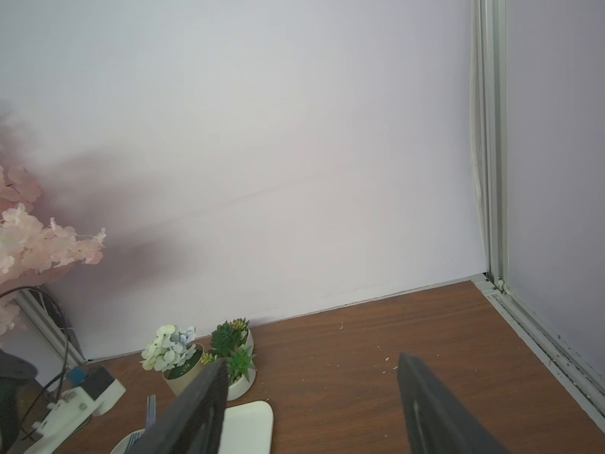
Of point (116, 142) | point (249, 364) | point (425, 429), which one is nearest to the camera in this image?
point (425, 429)

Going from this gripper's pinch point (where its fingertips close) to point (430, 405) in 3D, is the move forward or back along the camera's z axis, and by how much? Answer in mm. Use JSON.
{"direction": "back", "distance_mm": 31}

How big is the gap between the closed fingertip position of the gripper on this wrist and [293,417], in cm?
39.9

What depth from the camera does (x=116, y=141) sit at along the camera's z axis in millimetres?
537

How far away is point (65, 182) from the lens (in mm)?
579

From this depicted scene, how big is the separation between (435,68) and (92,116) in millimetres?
671

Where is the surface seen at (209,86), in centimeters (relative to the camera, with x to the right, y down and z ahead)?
(-17.6, -24.9, 48.7)

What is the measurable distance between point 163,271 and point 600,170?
2.630 feet

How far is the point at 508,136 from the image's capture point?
428 mm

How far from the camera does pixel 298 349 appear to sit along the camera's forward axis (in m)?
0.539

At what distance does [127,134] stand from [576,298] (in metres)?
0.832

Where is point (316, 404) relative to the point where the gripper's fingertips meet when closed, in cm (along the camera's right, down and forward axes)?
(2.2, 22.5, 32.6)

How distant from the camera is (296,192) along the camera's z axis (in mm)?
546

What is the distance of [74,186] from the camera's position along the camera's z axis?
1.905ft

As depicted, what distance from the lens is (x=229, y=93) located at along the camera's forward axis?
0.488 m

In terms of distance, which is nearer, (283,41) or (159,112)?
(283,41)

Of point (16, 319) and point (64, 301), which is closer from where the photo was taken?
point (16, 319)

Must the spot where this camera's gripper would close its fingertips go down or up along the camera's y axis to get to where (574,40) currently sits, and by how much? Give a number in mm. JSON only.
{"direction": "up", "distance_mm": 254}

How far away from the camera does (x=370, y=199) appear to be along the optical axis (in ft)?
1.771

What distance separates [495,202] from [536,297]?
17.2 cm

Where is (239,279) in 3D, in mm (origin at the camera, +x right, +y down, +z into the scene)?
(-154, 122, 633)

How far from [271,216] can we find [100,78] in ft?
1.352

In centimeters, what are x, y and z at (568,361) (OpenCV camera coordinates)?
(39.8, 18.9, 37.4)

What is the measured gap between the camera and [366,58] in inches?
17.75

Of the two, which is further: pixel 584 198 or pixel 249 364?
pixel 249 364

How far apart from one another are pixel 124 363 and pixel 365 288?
0.690 metres

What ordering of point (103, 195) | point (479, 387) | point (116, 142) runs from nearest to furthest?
point (479, 387)
point (116, 142)
point (103, 195)
